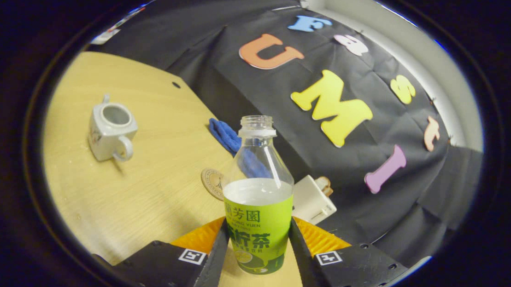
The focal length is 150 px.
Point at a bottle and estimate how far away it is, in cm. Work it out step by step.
Position in the image: (257, 181)
Edges: (224, 195), (292, 195)
Size in the image = 292 − 224 = 68 px
Physical size ≈ 5.2 cm
Depth = focal length × physical size ÷ size in the image = 150 × 5.2 ÷ 68 = 11.5 cm
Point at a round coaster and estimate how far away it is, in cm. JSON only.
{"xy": [212, 175], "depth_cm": 32.6}
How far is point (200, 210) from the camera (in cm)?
22.2
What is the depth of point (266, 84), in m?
0.65
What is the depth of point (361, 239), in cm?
57.1
